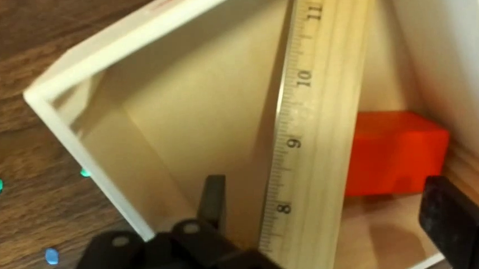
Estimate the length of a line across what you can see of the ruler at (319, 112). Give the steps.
Actual size ≈ 3.1 cm
Edge pixels: (277, 106), (356, 118)
Apparent size = sqrt((356 - 277)^2 + (118 - 106)^2) = 80 px
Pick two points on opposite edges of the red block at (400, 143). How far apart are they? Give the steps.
Actual size ≈ 4.0 cm
Edge pixels: (393, 193), (405, 111)
Apparent size = sqrt((405 - 393)^2 + (193 - 111)^2) = 83 px
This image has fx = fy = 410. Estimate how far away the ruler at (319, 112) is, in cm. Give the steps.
Distance = focal length * actual size / apparent size = 410 * 3.1 / 80 = 15.9 cm
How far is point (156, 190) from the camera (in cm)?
16.2
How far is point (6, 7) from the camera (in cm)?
15.6
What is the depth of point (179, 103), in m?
0.181
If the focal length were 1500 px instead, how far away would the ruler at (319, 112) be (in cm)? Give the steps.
Distance = focal length * actual size / apparent size = 1500 * 3.1 / 80 = 58.1 cm
